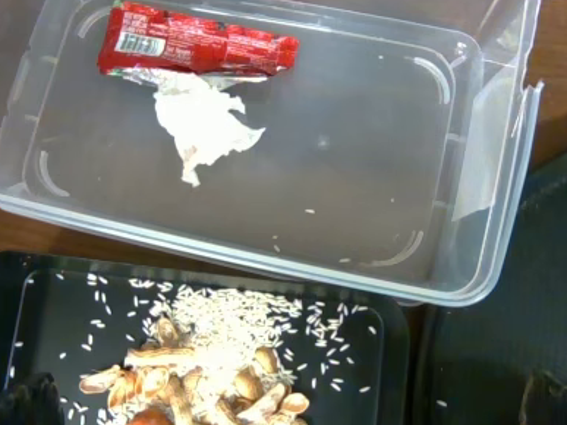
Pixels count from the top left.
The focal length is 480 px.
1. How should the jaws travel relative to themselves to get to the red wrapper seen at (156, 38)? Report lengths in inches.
3.9 inches to the left, 1.8 inches up, 11.6 inches forward.
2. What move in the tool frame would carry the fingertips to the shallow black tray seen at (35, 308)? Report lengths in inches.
7.1 inches to the left, 4.8 inches down, 7.9 inches forward.
